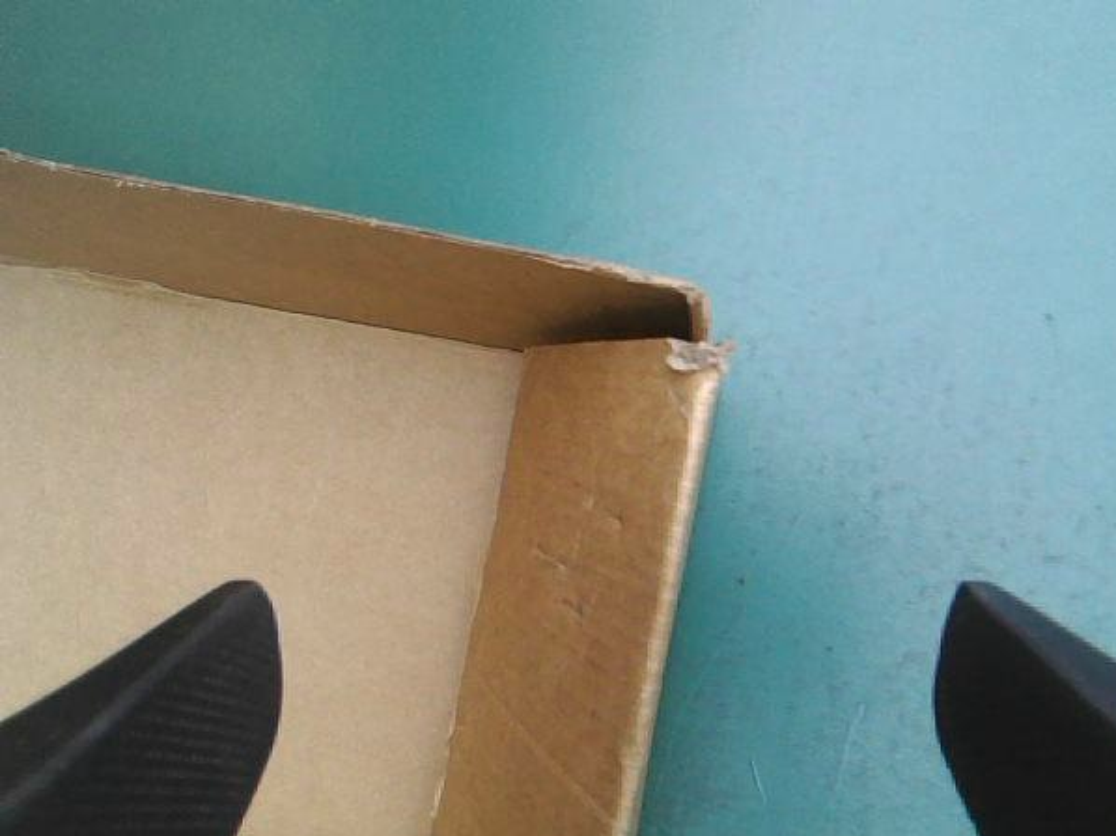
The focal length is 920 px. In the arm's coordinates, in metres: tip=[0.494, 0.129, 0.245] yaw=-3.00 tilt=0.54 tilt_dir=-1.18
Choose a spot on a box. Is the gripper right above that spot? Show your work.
Box: at (437, 437)
Going straight down, the gripper lands at: (640, 619)
Error right in the image ≈ -0.074 m
Error up in the image ≈ 0.047 m
Image right, in the arm's axes = (cos(yaw), sin(yaw)) = (cos(-3.00), sin(-3.00)) = (-0.990, -0.141)
Image up, in the arm's axes = (-sin(yaw), cos(yaw)) = (0.141, -0.990)
Move = error right · image right + error up · image up = -0.074 · (-0.990, -0.141) + 0.047 · (0.141, -0.990) = (0.080, -0.036) m
Target = tip + move = (0.494, 0.129) + (0.080, -0.036) = (0.574, 0.093) m
Length of the move = √(0.080² + (-0.036)²) = 0.088 m
Lined up (within 0.02 m)? 0.088 ≥ 0.02, so no
